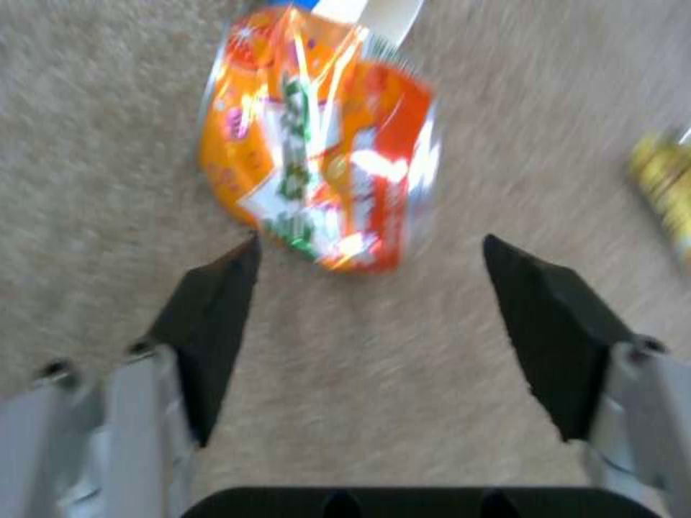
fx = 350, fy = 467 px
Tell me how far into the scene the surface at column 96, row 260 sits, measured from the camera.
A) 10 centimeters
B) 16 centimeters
B
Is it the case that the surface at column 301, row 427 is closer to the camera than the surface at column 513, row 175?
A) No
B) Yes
B
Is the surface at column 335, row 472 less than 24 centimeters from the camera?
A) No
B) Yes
B
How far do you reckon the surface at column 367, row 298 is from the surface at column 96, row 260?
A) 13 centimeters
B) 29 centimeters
A
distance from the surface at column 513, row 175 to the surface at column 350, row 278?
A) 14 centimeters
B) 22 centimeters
A
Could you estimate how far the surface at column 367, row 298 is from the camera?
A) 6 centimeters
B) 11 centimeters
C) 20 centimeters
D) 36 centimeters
C
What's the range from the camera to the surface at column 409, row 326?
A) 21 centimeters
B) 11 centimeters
A
